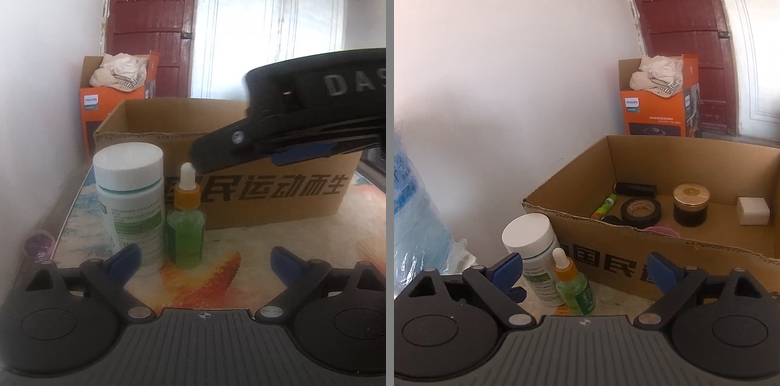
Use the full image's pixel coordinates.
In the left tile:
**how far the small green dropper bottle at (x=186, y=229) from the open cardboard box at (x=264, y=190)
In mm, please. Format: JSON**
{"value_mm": 101}

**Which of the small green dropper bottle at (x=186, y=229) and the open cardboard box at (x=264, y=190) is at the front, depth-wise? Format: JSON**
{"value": "small green dropper bottle"}

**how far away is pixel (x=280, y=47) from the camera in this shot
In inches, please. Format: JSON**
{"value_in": 67.7}

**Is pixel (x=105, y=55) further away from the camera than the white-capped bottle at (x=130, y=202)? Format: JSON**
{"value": true}

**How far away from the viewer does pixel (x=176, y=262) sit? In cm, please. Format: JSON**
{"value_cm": 19.3}

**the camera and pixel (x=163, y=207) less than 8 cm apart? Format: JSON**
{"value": false}

